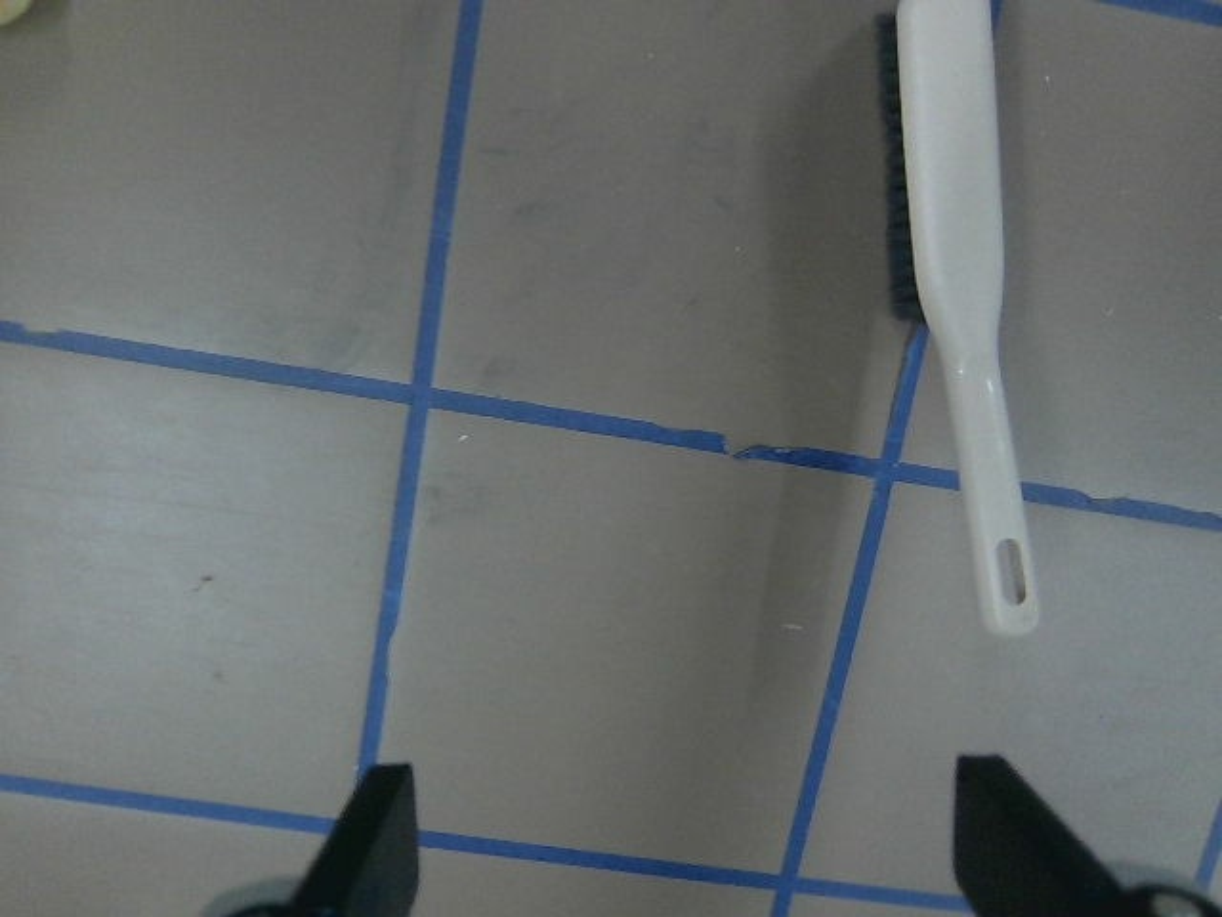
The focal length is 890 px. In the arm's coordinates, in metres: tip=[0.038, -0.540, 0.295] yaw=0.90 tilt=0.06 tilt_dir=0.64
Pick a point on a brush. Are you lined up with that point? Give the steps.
Brush: at (940, 94)
Where the gripper would land: (612, 508)
Offset right in the picture ≈ 0.138 m
Offset up in the picture ≈ 0.182 m
Picture right, in the arm's axes = (cos(yaw), sin(yaw)) = (cos(0.90), sin(0.90)) = (0.622, 0.783)
Picture up, in the arm's axes = (-sin(yaw), cos(yaw)) = (-0.783, 0.622)
Move = offset right × picture right + offset up × picture up = 0.138 × (0.622, 0.783) + 0.182 × (-0.783, 0.622) = (-0.057, 0.221) m
Goal = tip + move = (0.038, -0.540) + (-0.057, 0.221) = (-0.019, -0.319) m
Length of the move = √((-0.057)² + 0.221²) = 0.228 m
Lined up (within 0.02 m)? 0.228 ≥ 0.02, so no
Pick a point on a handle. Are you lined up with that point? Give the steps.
Handle: at (1003, 564)
Where the gripper would land: (612, 508)
Offset right in the picture ≈ 0.169 m
Offset up in the picture ≈ -0.018 m
Picture right, in the arm's axes = (cos(yaw), sin(yaw)) = (cos(0.90), sin(0.90)) = (0.622, 0.783)
Picture up, in the arm's axes = (-sin(yaw), cos(yaw)) = (-0.783, 0.622)
Move = offset right × picture right + offset up × picture up = 0.169 × (0.622, 0.783) + (-0.018) × (-0.783, 0.622) = (0.119, 0.121) m
Goal = tip + move = (0.038, -0.540) + (0.119, 0.121) = (0.157, -0.419) m
Length of the move = √(0.119² + 0.121²) = 0.170 m
Lined up (within 0.02 m)? 0.170 ≥ 0.02, so no
